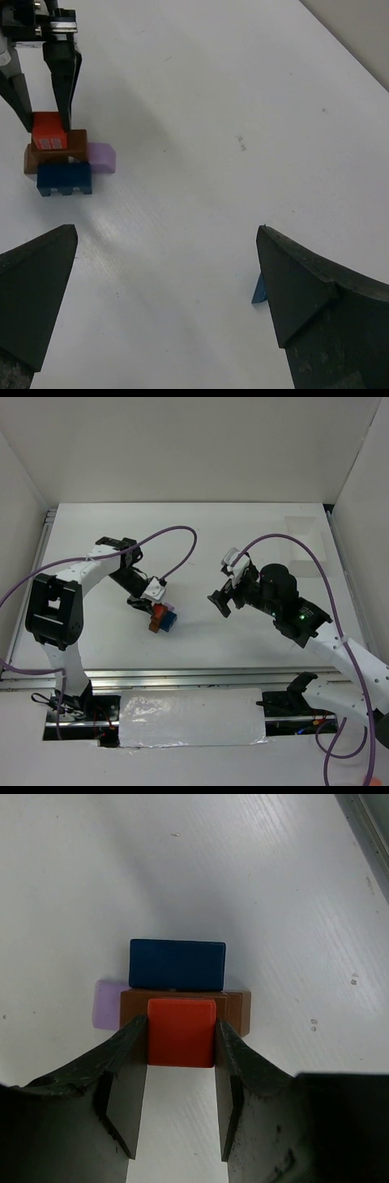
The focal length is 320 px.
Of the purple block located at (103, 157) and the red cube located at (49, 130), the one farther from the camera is the purple block.
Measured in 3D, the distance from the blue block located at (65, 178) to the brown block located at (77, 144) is 4 centimetres.
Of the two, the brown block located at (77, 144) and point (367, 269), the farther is point (367, 269).
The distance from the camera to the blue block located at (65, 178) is 36 centimetres.
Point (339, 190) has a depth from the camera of 48 centimetres.
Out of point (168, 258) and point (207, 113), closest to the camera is point (168, 258).
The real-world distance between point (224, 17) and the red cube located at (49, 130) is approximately 39 centimetres.
